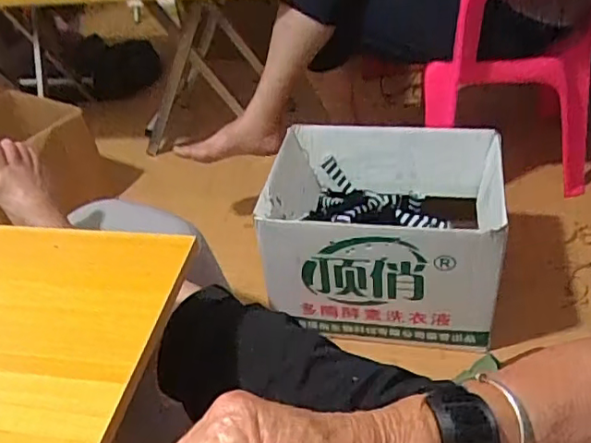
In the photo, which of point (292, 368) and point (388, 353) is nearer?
point (292, 368)

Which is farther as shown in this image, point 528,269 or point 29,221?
point 528,269

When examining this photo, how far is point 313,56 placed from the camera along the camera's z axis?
3.520 feet

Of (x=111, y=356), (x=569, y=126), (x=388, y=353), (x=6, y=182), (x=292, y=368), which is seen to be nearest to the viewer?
(x=111, y=356)

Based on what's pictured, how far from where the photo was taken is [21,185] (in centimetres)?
74.6

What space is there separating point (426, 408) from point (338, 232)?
1.789 feet

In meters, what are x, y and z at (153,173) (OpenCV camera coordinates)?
(-0.342, -0.115, 1.406)

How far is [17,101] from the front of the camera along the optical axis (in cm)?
126.7

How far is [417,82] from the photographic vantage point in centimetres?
140.4

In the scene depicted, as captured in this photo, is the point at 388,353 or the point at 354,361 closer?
the point at 354,361

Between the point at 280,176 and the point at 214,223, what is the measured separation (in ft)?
1.188

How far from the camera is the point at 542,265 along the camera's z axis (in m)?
1.070

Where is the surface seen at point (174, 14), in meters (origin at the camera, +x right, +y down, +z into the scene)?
(-0.327, -0.558, 1.567)

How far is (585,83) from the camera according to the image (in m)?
1.048

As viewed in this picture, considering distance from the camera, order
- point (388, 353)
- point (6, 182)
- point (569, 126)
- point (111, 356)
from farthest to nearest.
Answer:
point (569, 126), point (388, 353), point (6, 182), point (111, 356)

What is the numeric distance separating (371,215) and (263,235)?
203 mm

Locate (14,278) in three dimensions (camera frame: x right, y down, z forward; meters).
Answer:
(-0.252, 0.051, 0.521)

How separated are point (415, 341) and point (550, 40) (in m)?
0.555

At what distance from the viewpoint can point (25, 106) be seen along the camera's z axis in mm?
1266

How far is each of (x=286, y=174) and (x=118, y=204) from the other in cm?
27.2

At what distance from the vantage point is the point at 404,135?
3.352 ft

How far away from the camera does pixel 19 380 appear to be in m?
0.439

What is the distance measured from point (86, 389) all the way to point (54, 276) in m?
0.131
